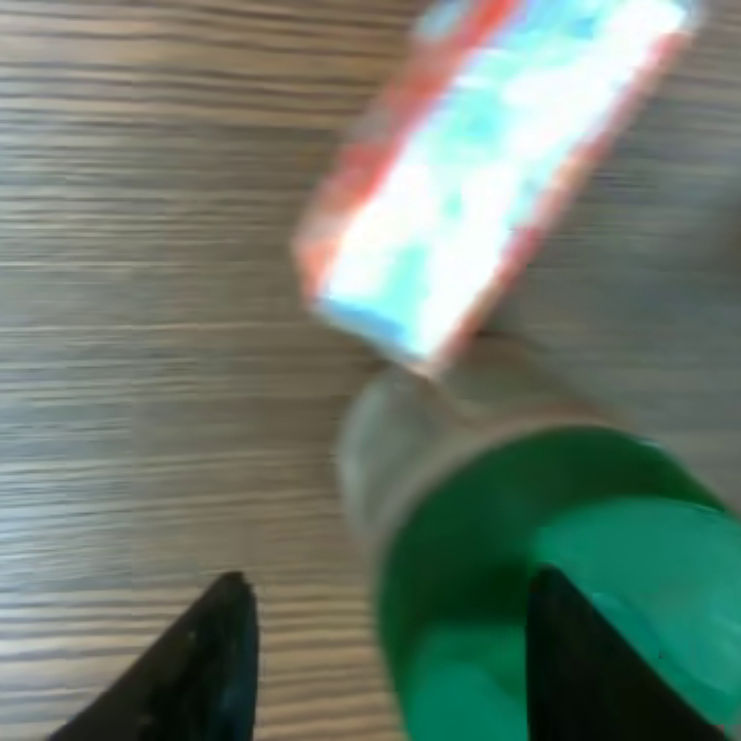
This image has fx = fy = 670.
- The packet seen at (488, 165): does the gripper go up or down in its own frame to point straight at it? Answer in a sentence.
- For pointing at the packet seen at (488, 165), the required vertical shift in the tool frame is up.
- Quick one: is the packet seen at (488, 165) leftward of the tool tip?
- No
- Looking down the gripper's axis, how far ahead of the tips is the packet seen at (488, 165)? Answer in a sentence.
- The gripper's remaining advance to be level with the packet seen at (488, 165) is 0.040 metres.
